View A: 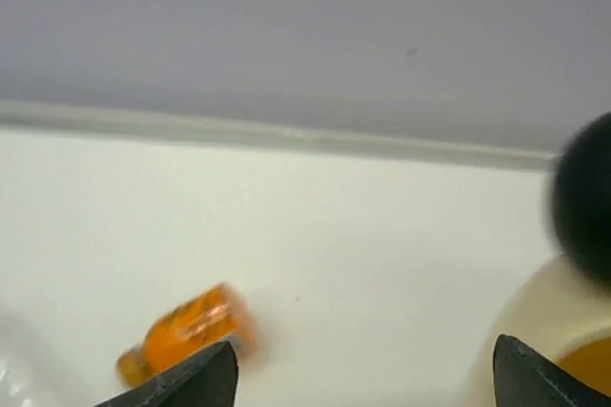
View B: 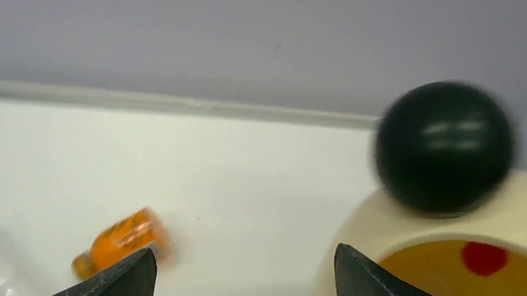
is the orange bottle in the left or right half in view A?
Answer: Left
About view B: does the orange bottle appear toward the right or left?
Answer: Left
